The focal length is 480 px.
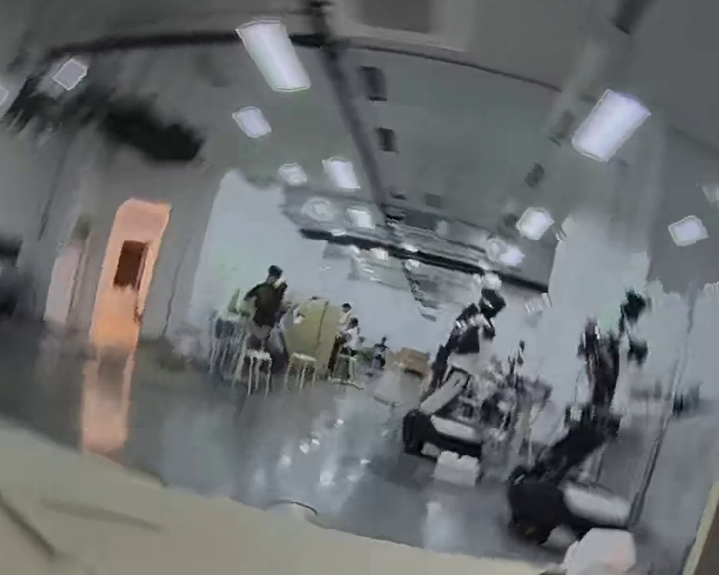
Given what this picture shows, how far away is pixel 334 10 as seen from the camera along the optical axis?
133.34 inches

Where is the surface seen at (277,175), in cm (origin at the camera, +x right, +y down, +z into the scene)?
(-120.9, -169.7, 707.9)

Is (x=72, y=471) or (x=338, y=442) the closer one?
(x=72, y=471)

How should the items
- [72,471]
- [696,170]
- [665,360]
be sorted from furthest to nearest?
1. [696,170]
2. [665,360]
3. [72,471]

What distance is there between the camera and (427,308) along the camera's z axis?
22.843 ft

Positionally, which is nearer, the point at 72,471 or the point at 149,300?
the point at 72,471

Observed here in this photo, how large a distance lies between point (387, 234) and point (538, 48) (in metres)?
3.446

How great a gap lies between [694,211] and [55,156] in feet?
31.045

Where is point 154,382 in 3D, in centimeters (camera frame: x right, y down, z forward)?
(-213.1, 87.7, 462.3)

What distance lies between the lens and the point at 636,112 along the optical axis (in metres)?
3.605

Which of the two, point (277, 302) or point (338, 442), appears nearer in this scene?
point (338, 442)

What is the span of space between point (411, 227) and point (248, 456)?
4.903 meters

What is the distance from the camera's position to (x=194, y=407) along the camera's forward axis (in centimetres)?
391.2

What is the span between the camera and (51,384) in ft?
11.866

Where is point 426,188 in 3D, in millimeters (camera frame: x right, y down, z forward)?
(956, -1499, 7074)

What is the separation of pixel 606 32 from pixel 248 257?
17.502 ft

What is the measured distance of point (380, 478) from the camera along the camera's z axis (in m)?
2.918

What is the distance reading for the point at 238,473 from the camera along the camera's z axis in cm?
247.8

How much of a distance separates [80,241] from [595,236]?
7.293 metres

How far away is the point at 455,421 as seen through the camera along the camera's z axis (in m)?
3.845

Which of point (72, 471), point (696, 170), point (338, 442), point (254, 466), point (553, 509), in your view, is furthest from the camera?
point (696, 170)

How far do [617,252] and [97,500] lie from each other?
6451 mm

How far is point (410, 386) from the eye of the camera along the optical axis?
6.588 m
